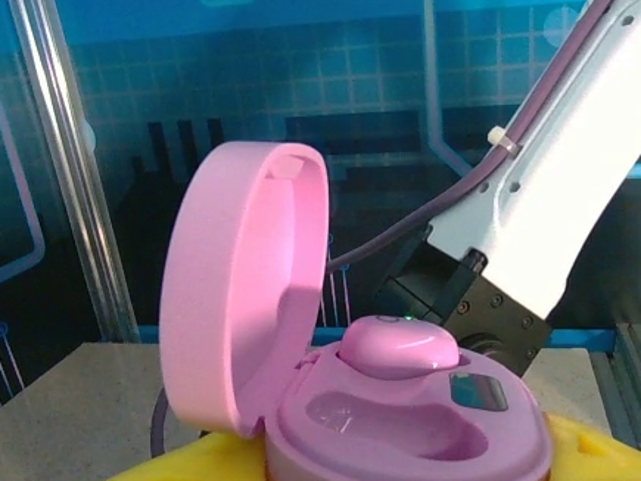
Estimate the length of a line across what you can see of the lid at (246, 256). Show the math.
Actual span ≈ 3.6 cm
Endpoints: (219, 430), (265, 143)
Span in the image = sqrt((265 - 219)^2 + (430 - 143)^2) = 291 px
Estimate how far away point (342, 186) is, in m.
0.756
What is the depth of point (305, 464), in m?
0.065
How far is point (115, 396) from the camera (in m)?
0.688
